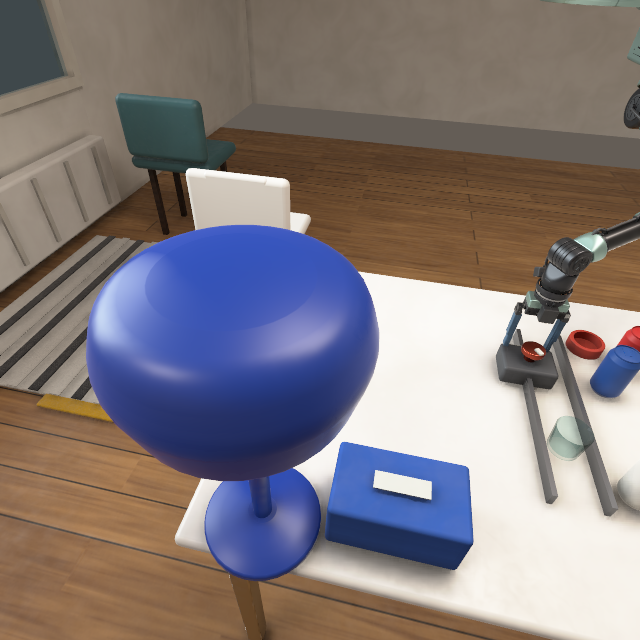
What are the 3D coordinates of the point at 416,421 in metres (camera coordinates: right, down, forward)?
(0.207, 0.217, 0.900)

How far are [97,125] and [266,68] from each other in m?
3.141

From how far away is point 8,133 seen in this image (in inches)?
89.49

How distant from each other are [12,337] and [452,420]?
214.4 cm

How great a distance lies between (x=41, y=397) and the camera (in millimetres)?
1838

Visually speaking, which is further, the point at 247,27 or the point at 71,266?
the point at 247,27

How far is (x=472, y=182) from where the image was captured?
3798mm

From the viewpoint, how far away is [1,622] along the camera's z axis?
122.3 centimetres

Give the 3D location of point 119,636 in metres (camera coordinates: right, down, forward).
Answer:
(-0.576, 0.909, 1.206)

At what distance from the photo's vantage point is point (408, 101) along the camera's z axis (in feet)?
17.094

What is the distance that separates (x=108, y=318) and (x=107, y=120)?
3280 mm

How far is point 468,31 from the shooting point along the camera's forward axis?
464.8cm

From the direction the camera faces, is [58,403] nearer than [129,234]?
Yes

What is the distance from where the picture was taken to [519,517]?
75.0 cm

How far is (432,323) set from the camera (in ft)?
3.759

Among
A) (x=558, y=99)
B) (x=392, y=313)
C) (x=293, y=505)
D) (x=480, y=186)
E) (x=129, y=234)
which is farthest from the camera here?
(x=558, y=99)

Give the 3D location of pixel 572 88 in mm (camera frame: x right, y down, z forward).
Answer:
(2872, -2633, 4779)

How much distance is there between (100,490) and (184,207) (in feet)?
7.019

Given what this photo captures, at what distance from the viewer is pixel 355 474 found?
0.684 meters

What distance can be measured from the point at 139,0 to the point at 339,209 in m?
2.131

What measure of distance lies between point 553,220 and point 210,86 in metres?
3.591

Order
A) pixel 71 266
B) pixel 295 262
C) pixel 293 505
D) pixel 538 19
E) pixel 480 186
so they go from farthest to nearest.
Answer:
pixel 538 19 > pixel 480 186 > pixel 71 266 > pixel 293 505 > pixel 295 262

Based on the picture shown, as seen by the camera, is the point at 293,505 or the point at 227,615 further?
the point at 227,615
